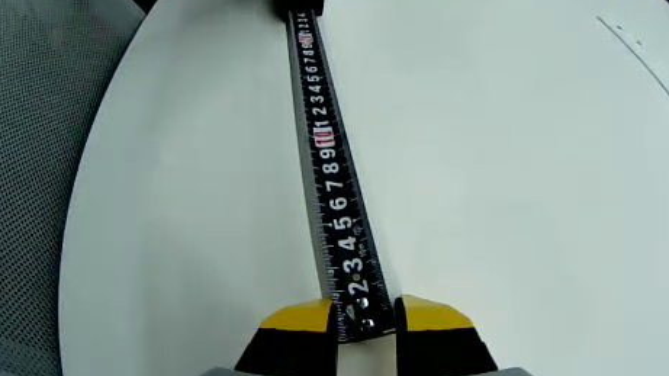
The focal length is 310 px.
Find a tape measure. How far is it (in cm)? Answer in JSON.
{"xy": [343, 243], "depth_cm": 13.3}
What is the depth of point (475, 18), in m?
0.254
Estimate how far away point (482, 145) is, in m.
0.172
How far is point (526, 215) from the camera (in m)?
0.147
